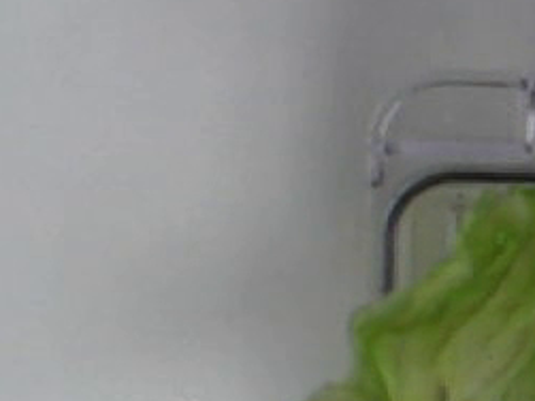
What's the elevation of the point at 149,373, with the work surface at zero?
0 mm
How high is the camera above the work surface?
183 mm
